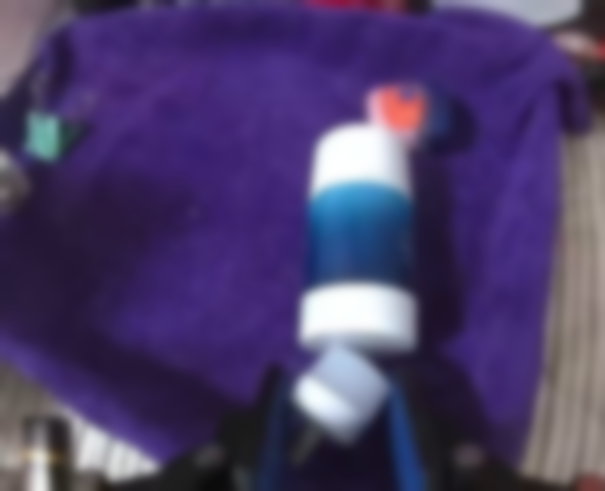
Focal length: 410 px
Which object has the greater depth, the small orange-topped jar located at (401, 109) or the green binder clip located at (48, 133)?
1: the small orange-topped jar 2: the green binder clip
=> 2
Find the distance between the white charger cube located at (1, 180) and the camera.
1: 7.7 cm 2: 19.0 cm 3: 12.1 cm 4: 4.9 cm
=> 2
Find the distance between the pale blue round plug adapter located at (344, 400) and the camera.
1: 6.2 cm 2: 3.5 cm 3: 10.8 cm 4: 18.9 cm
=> 3
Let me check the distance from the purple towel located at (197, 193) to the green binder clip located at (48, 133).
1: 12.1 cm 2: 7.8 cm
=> 1
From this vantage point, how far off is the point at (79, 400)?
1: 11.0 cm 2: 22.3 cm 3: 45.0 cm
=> 1
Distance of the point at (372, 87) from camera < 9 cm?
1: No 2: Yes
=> 1
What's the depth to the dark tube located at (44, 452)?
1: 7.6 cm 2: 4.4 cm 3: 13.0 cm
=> 3
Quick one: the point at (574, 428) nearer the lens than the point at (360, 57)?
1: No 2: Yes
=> 2
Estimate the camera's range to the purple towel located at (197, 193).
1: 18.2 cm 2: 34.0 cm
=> 1
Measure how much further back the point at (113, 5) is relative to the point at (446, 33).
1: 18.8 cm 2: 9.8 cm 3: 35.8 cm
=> 2
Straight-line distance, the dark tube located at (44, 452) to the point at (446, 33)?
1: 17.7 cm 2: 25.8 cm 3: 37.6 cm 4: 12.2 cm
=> 2
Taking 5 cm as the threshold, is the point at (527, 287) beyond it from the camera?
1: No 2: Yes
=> 2
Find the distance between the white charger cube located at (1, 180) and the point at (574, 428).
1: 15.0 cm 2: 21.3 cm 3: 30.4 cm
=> 3
